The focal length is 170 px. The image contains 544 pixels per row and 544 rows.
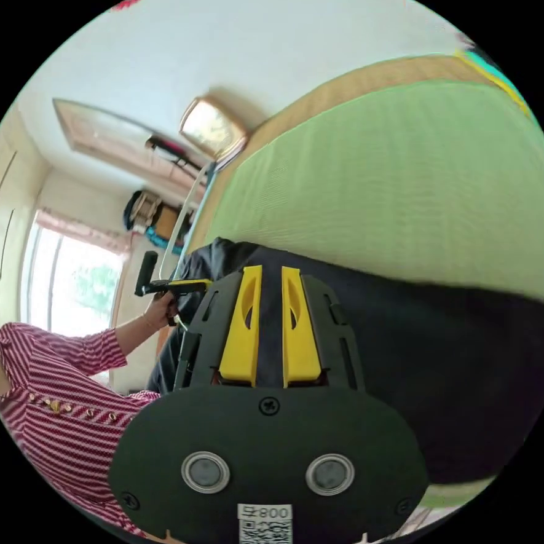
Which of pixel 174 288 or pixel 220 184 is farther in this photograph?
pixel 220 184

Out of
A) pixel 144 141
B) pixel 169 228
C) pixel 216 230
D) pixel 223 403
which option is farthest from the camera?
pixel 169 228

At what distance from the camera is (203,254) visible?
0.550 meters

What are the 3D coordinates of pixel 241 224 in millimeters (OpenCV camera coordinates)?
(-96, -146, 523)

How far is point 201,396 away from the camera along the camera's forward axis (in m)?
0.046

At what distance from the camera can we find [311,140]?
38.9 cm

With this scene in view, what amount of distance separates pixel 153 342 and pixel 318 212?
3684 mm

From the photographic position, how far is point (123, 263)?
2328 mm

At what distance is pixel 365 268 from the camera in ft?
0.722

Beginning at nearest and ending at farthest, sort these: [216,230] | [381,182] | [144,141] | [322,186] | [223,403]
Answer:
[223,403]
[381,182]
[322,186]
[216,230]
[144,141]

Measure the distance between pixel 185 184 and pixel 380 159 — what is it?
211.3 cm

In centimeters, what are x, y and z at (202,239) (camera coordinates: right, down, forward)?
(-32.6, -15.2, 77.0)

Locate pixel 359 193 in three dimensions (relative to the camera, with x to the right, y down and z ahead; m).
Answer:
(0.147, -0.131, 0.254)

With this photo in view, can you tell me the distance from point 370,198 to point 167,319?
21.13 inches

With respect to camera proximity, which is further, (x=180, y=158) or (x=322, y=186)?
(x=180, y=158)

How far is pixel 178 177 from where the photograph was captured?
5.259ft

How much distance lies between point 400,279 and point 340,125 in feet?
1.323

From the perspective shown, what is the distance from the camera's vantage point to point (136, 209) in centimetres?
172.0

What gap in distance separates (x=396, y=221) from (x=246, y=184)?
543 mm

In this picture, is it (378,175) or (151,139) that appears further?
(151,139)

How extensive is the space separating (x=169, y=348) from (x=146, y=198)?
2.183 m

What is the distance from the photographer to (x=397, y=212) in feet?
0.654

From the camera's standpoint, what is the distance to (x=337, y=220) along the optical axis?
0.275m
